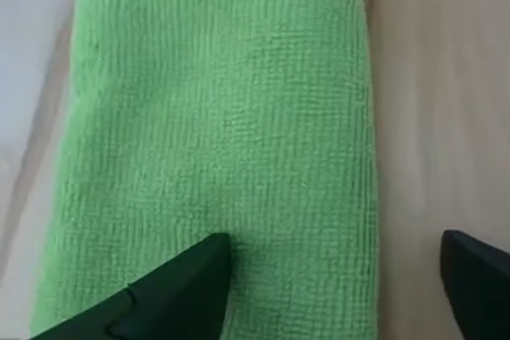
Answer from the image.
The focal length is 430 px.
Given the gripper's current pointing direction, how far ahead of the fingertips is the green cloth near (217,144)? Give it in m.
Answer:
The green cloth near (217,144) is 0.014 m ahead.
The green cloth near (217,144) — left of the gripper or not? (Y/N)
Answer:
Y
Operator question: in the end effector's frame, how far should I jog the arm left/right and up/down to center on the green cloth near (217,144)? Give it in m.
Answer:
The gripper should go 0.032 m to the left and 0.025 m up.
